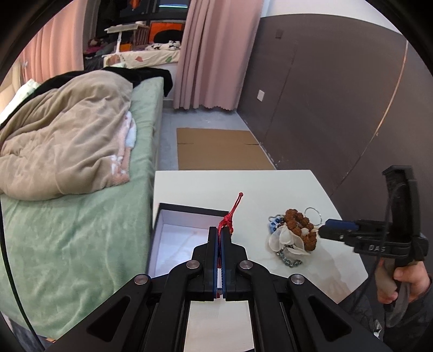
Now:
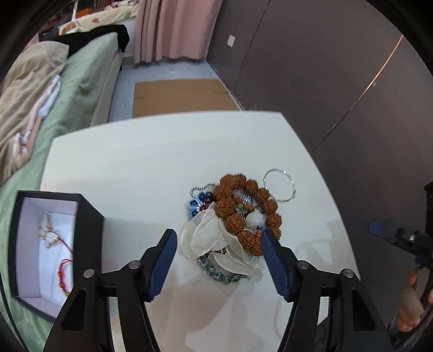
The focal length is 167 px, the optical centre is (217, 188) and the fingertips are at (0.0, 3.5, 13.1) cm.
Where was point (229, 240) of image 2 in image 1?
[295, 240]
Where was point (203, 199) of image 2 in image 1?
[278, 221]
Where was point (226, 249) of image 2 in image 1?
[293, 246]
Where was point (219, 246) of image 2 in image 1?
[290, 243]
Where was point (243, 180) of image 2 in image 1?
[296, 212]
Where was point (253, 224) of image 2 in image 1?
[304, 233]
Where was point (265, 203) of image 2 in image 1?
[307, 225]
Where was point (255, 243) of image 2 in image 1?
[307, 242]
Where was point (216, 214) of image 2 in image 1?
[287, 228]
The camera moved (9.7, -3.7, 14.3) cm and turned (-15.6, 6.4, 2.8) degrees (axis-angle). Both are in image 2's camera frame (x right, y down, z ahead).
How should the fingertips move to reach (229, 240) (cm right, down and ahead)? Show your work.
Match in image 1: (295, 240)
Lens distortion: too large to triangulate
Depth ~ 14.0 cm
Right of the camera ~ 1.0 cm
Down from the camera ~ 4.6 cm
From the fingertips = (right, down, depth) - fingertips = (1.0, 4.6, 14.0) - (0.0, 3.5, 13.1) = (1.0, 1.1, 0.9) cm
Would the fingertips close on that exact spot? maybe
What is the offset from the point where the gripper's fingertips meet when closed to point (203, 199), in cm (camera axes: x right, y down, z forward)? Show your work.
Match in image 1: (278, 221)
Lens distortion: too large to triangulate
Depth ~ 17.2 cm
Right of the camera = (x - centre x) * depth / focal length = (203 - 217) * 17.2 / 167 = -1.4 cm
Down from the camera = (y - centre y) * depth / focal length = (199 - 188) * 17.2 / 167 = 1.1 cm
From the fingertips = (right, down, depth) - fingertips = (-1.4, 1.1, 17.2) - (0.0, 3.5, 13.1) = (-1.4, -2.4, 4.1) cm
Would the fingertips close on that exact spot? no
